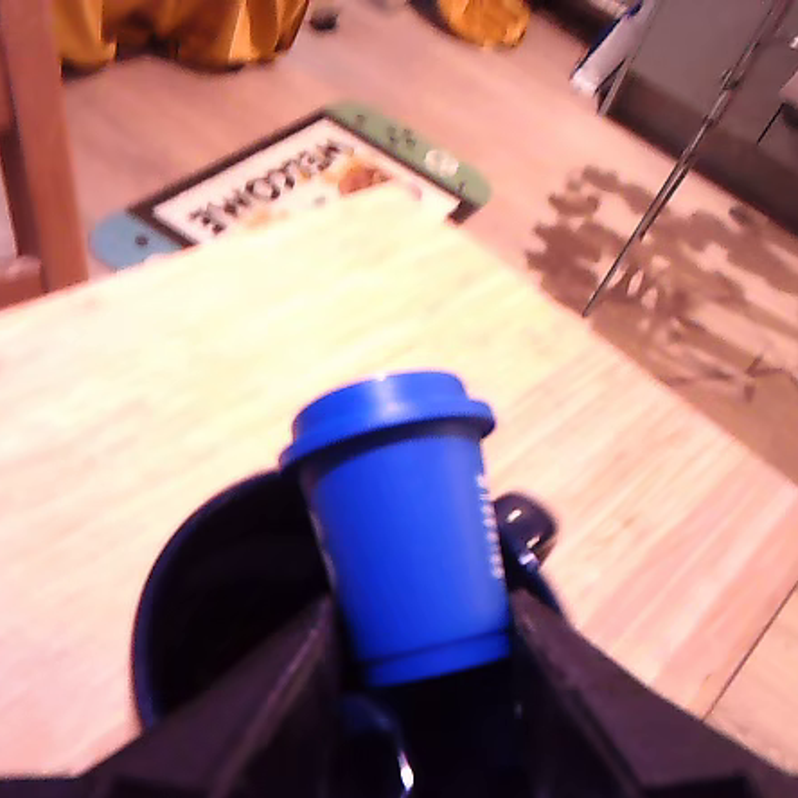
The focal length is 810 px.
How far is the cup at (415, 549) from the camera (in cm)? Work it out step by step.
Actual size ≈ 4.3 cm
Edge pixels: (370, 379), (448, 673)
Apparent size = √((448 − 370)² + (673 − 379)²) = 304 px
Distance from the camera = focal length × actual size ÷ apparent size = 810 × 4.3 ÷ 304 = 11.5 cm
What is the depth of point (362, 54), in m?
2.10
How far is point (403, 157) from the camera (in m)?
1.83
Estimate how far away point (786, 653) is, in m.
1.22
